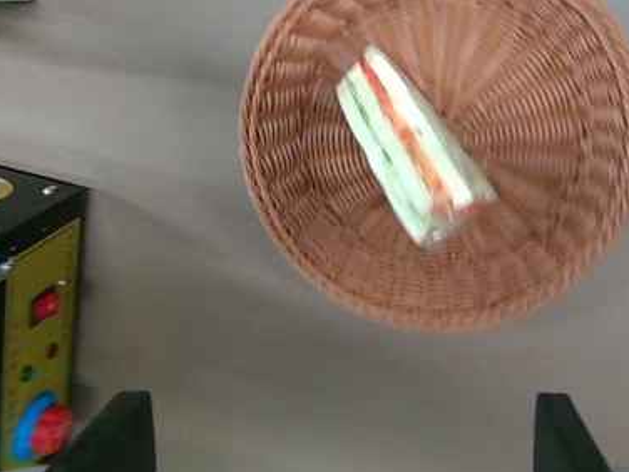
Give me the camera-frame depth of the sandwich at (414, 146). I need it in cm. Approximately 42 centimetres.
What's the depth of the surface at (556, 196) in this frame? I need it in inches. Approximately 19 inches.
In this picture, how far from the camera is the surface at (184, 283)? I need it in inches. Its depth is about 24 inches.
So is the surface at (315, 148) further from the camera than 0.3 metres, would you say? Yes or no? yes
